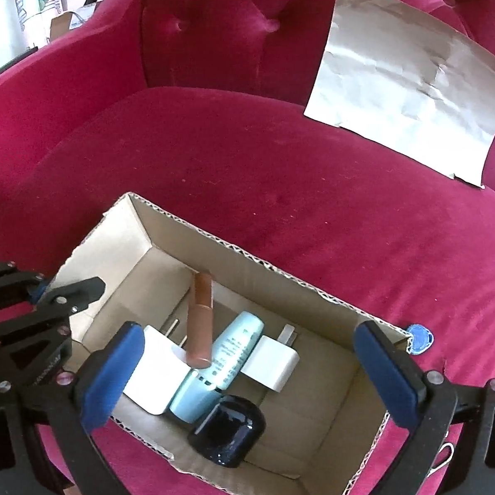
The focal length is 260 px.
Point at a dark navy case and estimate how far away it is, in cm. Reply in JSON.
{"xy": [226, 431], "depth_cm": 11.6}
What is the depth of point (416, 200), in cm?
25.4
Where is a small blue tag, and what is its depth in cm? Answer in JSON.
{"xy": [420, 338], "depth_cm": 17.4}
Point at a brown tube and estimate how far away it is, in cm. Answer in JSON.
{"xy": [199, 319], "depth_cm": 15.4}
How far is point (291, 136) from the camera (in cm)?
30.7
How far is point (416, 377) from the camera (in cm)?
6.4
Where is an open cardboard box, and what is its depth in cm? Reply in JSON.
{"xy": [289, 277], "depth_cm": 14.0}
